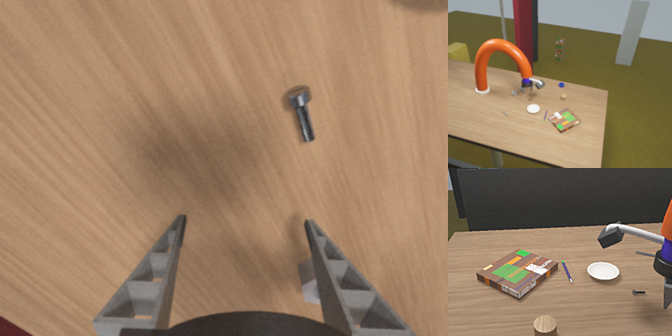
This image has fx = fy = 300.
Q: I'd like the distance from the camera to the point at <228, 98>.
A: ~143 mm.
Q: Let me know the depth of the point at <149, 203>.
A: ~182 mm.
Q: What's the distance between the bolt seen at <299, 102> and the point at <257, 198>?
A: ~67 mm.
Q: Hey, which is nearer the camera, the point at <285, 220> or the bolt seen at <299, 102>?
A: The bolt seen at <299, 102>.
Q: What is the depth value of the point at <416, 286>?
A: ~221 mm.
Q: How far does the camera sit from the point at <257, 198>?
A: ~177 mm.
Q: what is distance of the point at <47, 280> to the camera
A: ~231 mm.
